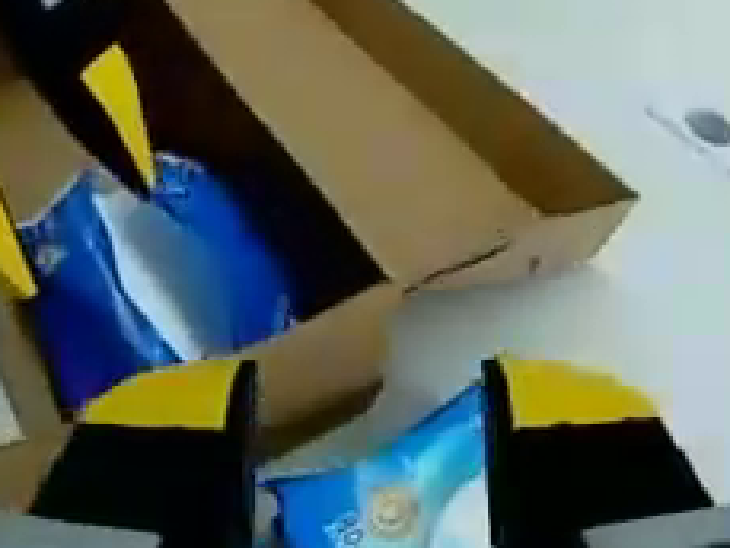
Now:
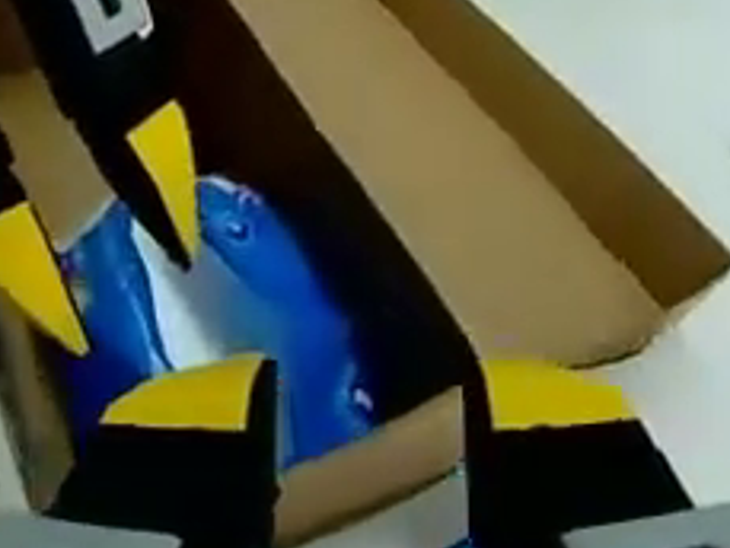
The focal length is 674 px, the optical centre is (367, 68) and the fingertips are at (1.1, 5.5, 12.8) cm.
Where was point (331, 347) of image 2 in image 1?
[266, 281]
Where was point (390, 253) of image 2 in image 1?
[308, 195]
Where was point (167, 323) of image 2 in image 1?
[127, 275]
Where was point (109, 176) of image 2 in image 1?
[64, 116]
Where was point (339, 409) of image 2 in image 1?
[276, 331]
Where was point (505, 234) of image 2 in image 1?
[413, 179]
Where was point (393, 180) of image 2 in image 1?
[319, 149]
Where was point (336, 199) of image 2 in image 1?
[263, 159]
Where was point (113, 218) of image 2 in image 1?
[79, 189]
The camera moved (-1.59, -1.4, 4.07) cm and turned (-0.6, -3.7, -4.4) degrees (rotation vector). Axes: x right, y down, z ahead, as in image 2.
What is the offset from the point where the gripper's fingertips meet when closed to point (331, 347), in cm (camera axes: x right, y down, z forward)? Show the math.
Same point in image 1: (266, 281)
Lens distortion: too large to triangulate
Depth by eye ≈ 19.4 cm
Right of the camera ≈ -1.1 cm
Down from the camera ≈ 8.6 cm
Offset = (right, down, depth) - fingertips = (-1.1, 8.6, 19.4) - (1.1, 5.5, 12.8) = (-2.2, 3.1, 6.6) cm
Would the fingertips close on that exact spot? no
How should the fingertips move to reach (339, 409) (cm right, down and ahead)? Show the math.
Same point in image 1: (276, 331)
Lens distortion: too large to triangulate
Depth by eye ≈ 18.1 cm
Right of the camera ≈ -0.8 cm
Down from the camera ≈ 10.1 cm
Offset = (right, down, depth) - fingertips = (-0.8, 10.1, 18.1) - (1.1, 5.5, 12.8) = (-1.9, 4.6, 5.3) cm
Would the fingertips close on that exact spot? no
